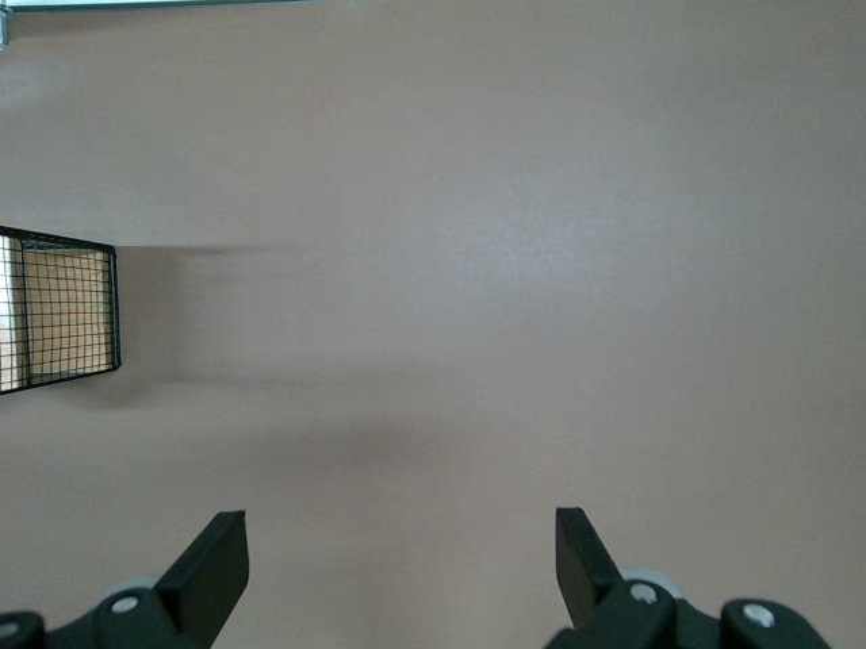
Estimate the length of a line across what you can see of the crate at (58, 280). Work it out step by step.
Physical size ≈ 15.6 cm
Edge pixels: (60, 237), (60, 380)
Size in the image = 380 − 237 = 143 px
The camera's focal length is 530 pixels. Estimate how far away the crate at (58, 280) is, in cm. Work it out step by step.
Distance from the camera = focal length × physical size ÷ size in the image = 530 × 15.6 ÷ 143 = 57.8 cm
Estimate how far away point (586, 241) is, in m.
0.643
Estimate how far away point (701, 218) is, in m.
0.638
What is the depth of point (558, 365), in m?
0.653
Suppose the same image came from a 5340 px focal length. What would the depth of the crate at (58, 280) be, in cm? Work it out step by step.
Distance from the camera = focal length × physical size ÷ size in the image = 5340 × 15.6 ÷ 143 = 582.5 cm
